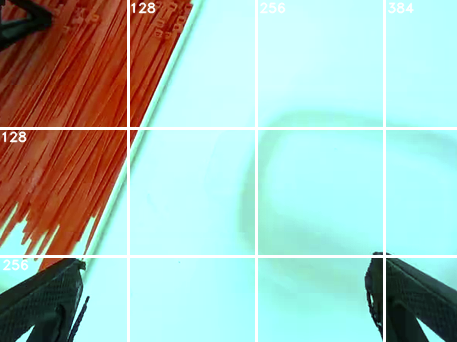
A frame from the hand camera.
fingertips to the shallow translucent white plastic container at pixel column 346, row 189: 7.4 inches
